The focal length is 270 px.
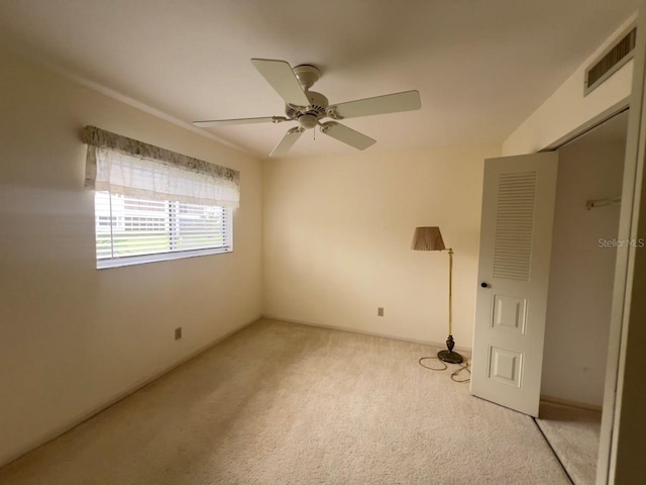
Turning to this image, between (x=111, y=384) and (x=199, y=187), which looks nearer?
(x=111, y=384)

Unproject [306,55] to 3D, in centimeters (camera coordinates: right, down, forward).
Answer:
(-9, -103, 147)

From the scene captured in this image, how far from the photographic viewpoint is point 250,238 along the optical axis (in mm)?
3723

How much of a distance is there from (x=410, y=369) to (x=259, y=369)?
150 centimetres

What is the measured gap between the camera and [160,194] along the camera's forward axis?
7.85ft

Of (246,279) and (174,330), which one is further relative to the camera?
(246,279)

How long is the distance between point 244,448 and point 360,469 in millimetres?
734

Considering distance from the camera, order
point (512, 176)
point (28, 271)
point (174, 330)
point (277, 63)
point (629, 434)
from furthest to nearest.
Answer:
point (174, 330) > point (512, 176) > point (28, 271) > point (277, 63) > point (629, 434)

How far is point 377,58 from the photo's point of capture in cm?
149

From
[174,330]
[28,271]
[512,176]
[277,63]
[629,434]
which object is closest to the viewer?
[629,434]

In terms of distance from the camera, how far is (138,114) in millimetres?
2219

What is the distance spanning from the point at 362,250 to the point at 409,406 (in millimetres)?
1820

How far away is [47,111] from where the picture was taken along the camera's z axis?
1.69 m

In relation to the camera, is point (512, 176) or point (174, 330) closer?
point (512, 176)

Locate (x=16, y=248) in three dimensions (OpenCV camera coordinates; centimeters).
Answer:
(-179, 3, 157)

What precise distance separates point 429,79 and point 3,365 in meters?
3.06

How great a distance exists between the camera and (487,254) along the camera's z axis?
2158 mm

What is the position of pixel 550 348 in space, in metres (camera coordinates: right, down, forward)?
(1.87, 0.87, 2.20)

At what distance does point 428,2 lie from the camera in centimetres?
112

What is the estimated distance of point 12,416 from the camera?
5.17 ft

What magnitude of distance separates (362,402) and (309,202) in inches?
96.3

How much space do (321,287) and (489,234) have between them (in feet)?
7.17

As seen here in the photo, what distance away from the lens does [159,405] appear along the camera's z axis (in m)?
2.08
